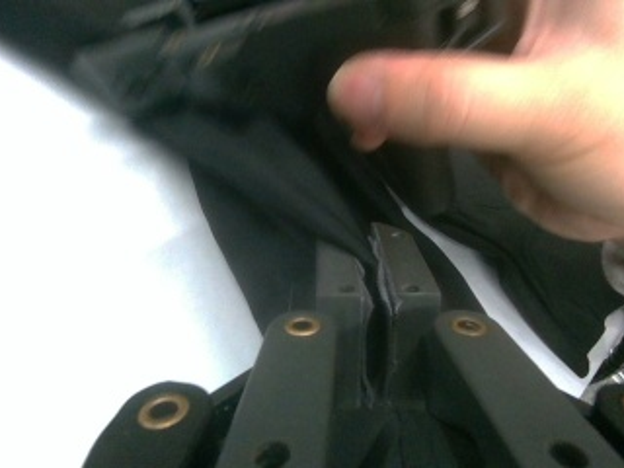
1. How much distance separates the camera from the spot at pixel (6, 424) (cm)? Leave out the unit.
11.6
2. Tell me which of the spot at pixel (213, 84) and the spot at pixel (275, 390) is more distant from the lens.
spot at pixel (213, 84)
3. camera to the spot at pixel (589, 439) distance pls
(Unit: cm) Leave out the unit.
4.8
